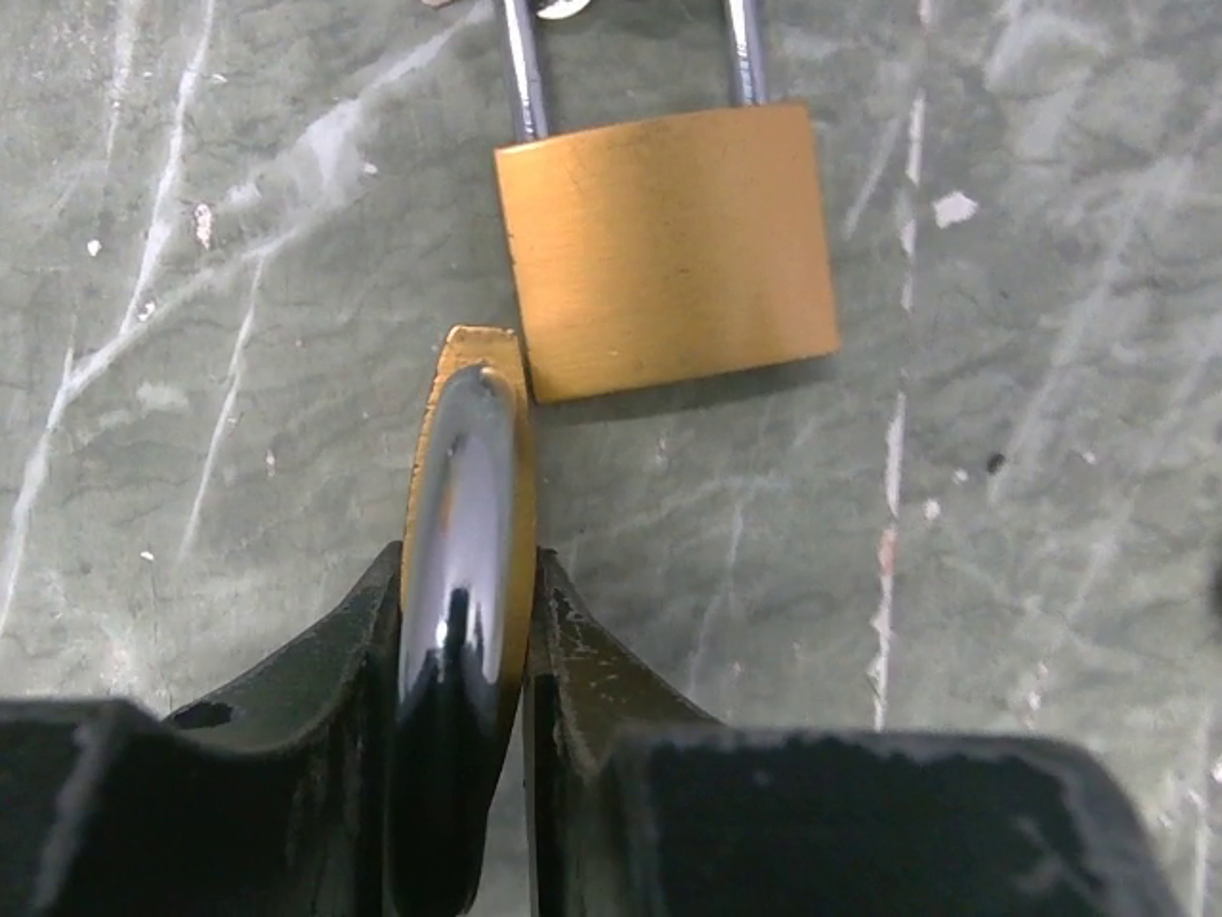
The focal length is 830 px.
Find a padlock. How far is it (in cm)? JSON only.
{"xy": [665, 209], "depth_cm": 14.2}
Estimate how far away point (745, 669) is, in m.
0.171
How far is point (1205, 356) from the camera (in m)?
0.171
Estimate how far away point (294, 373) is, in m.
0.155
